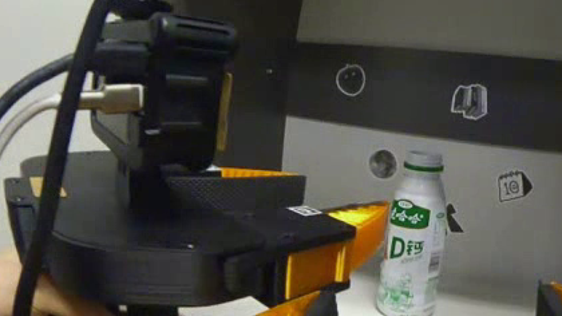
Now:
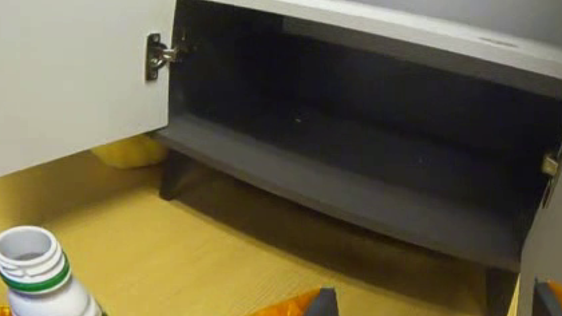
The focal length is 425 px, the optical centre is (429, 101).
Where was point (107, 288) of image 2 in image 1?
out of view
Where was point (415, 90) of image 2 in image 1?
out of view
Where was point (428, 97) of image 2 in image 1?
out of view
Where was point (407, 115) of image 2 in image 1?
out of view
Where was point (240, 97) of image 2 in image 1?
out of view
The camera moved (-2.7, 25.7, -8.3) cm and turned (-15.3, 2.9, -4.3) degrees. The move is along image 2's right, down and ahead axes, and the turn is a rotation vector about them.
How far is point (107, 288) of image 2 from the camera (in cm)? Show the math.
Same point in image 1: out of view, so can't triangulate
Depth by eye ≈ 31.5 cm
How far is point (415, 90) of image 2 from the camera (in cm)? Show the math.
Same point in image 1: out of view, so can't triangulate
Depth by eye ≈ 63.5 cm
